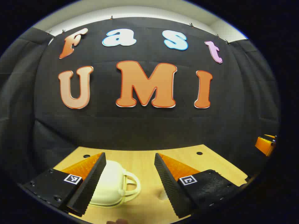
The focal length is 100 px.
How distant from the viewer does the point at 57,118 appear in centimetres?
53.2

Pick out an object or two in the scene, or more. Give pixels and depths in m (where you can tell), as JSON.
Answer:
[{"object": "wooden table", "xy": [144, 161], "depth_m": 0.604}, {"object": "cream suitcase", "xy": [111, 186]}]

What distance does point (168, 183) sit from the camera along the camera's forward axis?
81 mm

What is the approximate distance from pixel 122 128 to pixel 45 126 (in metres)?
0.68

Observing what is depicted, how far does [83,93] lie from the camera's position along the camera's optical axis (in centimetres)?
53.9

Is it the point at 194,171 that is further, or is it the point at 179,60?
the point at 179,60

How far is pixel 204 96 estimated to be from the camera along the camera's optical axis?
0.61 metres

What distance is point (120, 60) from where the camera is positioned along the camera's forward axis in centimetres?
52.5

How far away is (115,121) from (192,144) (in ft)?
2.04

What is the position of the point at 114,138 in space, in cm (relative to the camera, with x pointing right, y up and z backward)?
(-24.8, -21.8, -66.4)

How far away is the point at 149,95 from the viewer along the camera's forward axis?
0.60m

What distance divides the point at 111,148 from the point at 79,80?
0.62 meters

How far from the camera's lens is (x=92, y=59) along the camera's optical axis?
49.2cm

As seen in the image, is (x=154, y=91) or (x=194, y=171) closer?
(x=194, y=171)

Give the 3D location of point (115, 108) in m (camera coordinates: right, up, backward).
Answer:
(-0.214, 0.031, -0.602)

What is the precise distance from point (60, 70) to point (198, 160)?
1.28 m

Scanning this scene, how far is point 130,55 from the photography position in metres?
0.52
